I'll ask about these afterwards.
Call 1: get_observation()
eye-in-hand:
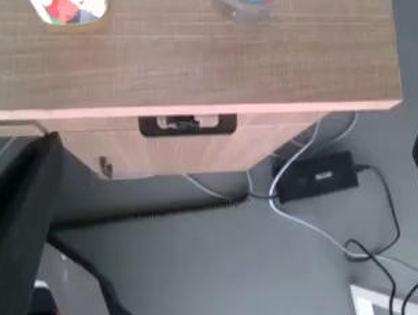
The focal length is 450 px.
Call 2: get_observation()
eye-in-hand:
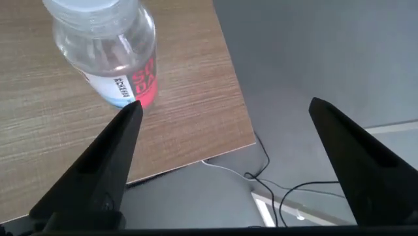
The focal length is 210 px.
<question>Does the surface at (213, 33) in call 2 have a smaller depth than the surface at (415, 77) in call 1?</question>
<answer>Yes</answer>
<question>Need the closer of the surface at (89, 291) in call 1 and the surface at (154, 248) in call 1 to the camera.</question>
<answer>The surface at (89, 291) in call 1</answer>
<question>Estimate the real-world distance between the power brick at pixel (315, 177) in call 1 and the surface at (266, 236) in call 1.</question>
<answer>219 mm</answer>
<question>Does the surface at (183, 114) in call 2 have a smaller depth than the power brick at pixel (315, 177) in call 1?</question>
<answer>Yes</answer>
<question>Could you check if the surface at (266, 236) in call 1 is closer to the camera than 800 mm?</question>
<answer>No</answer>
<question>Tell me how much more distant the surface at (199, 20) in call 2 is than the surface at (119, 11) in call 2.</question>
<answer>238 mm</answer>
